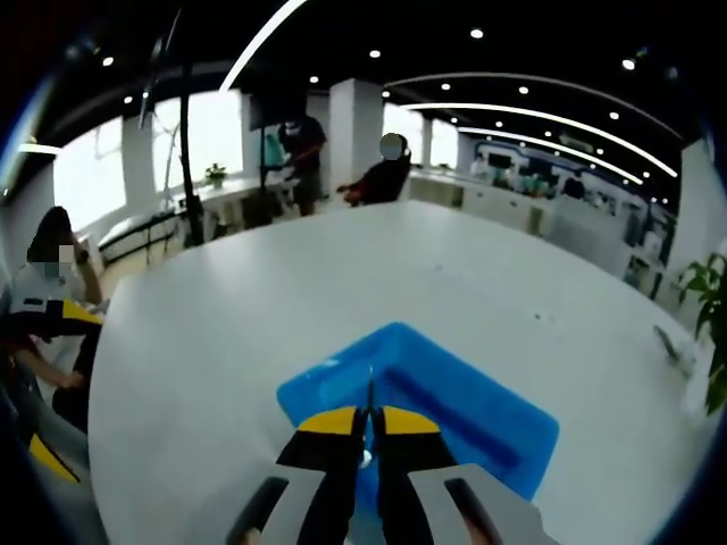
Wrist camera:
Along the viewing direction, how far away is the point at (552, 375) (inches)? 8.2in
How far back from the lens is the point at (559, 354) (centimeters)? 23.5cm
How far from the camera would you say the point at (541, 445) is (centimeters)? 10.7cm
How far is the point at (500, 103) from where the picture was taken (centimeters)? 294.2cm
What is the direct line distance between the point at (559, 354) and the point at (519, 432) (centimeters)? 17.4cm
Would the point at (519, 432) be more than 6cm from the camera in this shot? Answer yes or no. yes
